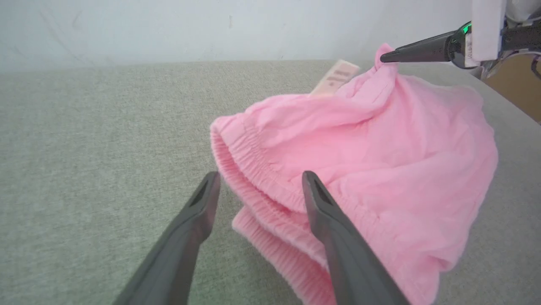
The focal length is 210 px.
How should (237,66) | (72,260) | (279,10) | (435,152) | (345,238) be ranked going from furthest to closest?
(279,10)
(237,66)
(435,152)
(72,260)
(345,238)

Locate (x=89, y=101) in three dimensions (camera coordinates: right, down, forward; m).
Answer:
(-0.157, -0.053, 0.175)

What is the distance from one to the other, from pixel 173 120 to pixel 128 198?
0.07 meters

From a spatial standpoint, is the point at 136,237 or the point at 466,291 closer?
the point at 136,237

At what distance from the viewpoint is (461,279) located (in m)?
0.14

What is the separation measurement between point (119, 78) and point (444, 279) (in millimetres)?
327

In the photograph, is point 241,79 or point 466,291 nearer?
point 466,291

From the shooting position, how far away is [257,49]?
41.8 cm

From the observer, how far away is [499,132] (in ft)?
0.95

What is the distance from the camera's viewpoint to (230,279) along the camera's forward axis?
0.11 m

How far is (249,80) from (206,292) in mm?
212

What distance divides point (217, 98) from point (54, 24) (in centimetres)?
29.7

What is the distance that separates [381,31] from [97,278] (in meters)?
0.64

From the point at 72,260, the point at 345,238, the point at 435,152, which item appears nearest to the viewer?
the point at 345,238

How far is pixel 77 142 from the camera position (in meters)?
0.14

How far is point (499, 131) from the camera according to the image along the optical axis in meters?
0.29

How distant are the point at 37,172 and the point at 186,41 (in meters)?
0.32

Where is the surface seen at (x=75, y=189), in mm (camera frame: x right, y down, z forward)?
(-121, 17, 124)

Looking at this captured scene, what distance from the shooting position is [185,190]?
137 millimetres

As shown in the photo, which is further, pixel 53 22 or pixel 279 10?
pixel 279 10

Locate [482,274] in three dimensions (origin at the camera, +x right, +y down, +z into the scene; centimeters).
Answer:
(16.1, 8.5, 14.7)

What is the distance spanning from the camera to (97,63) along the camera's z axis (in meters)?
0.34

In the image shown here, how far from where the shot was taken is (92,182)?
12.9cm
